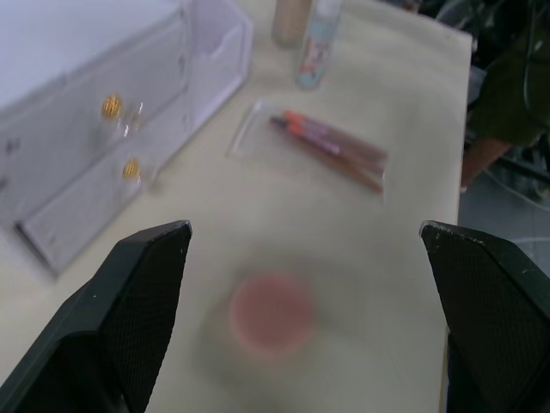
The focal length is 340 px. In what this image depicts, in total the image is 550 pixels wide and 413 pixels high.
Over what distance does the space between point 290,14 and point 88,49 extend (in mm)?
298

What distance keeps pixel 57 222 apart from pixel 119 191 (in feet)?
0.164

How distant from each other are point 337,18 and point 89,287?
0.360m

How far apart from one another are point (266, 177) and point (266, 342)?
147 mm

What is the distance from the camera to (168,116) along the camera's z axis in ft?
0.834

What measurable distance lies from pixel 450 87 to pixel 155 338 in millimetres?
524

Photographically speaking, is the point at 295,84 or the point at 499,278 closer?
the point at 499,278

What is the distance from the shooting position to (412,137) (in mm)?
382

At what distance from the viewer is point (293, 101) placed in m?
0.382

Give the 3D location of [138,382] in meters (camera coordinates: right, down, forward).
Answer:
(-0.027, 0.036, 0.067)

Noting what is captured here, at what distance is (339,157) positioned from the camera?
328 millimetres

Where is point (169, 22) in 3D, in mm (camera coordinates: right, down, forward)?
(-66, -114, 212)

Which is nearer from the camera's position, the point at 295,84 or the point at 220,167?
the point at 220,167

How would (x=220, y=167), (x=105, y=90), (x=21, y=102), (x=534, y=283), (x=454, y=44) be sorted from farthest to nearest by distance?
(x=454, y=44), (x=220, y=167), (x=105, y=90), (x=21, y=102), (x=534, y=283)

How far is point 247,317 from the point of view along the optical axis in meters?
0.213

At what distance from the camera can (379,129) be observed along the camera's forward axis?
0.379 meters

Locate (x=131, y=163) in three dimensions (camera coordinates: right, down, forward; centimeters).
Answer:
(-9.9, -2.9, 23.4)

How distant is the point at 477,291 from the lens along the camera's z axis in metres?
0.073

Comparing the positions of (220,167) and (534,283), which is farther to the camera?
(220,167)

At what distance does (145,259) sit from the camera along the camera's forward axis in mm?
70

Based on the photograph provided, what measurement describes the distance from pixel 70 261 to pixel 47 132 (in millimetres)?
98

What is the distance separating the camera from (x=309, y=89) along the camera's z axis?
15.52 inches

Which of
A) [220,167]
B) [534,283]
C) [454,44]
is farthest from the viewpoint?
[454,44]
